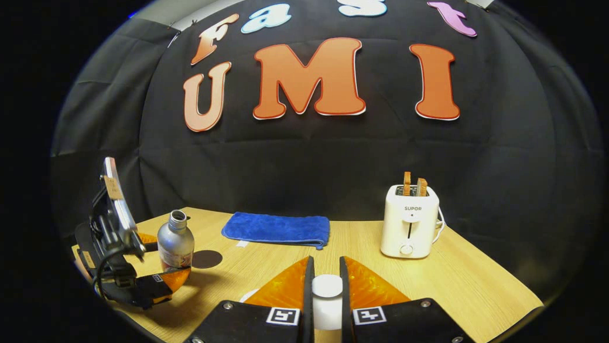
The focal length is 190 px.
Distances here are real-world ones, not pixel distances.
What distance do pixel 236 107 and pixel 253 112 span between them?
0.08 m

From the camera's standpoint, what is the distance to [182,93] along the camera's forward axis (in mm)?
692

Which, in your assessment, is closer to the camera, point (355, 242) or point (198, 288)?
point (198, 288)

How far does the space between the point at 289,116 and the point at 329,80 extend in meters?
0.18

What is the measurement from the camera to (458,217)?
0.45m

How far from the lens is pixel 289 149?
1.950 ft

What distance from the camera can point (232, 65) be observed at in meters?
0.59

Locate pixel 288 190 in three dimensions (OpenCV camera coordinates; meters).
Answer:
(-0.053, 0.071, 0.628)

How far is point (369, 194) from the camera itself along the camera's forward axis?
1.826ft

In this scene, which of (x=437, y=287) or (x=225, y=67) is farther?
(x=225, y=67)

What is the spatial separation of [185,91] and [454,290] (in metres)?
1.19

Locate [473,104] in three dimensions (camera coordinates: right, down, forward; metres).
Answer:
(0.500, -0.242, 0.352)

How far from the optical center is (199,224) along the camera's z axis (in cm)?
61.0

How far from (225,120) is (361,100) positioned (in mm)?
483

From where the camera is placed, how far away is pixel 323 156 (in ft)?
1.86

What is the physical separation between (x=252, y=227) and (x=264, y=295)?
494 mm

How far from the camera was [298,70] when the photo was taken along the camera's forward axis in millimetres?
523

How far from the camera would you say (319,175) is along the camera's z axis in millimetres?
586

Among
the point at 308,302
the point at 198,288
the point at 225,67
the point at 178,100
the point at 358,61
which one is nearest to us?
the point at 308,302

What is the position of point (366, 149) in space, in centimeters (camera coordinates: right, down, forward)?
(18.2, -7.4, 52.5)

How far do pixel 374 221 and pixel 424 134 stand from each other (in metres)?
0.36

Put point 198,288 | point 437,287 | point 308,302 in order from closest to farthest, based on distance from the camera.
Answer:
point 308,302
point 437,287
point 198,288
